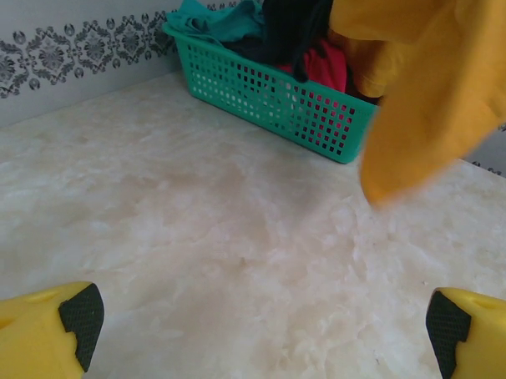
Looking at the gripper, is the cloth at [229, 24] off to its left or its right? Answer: left
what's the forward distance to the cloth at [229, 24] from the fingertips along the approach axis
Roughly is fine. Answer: 16 inches
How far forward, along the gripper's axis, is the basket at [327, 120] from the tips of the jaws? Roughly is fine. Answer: 13 inches
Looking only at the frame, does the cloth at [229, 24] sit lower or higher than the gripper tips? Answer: higher
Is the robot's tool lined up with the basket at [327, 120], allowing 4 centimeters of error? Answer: no
